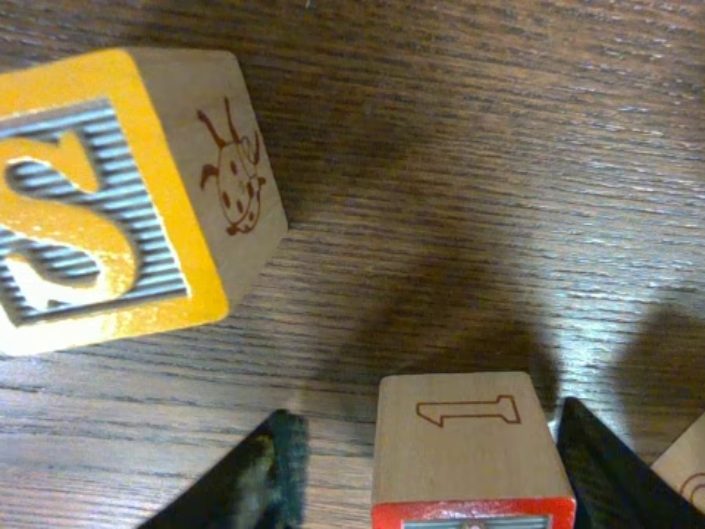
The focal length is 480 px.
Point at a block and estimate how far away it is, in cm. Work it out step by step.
Location: (113, 227)
Edge pixels: (81, 56), (131, 335)
Span in the image = √((131 − 81)² + (335 − 56)²) = 283 px
True span ≈ 3.0 cm
Depth = focal length × true span / span in the image = 480 × 3.0 / 283 = 5.1 cm
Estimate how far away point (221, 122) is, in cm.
6.2
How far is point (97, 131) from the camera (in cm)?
4.7
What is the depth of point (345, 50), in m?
0.072
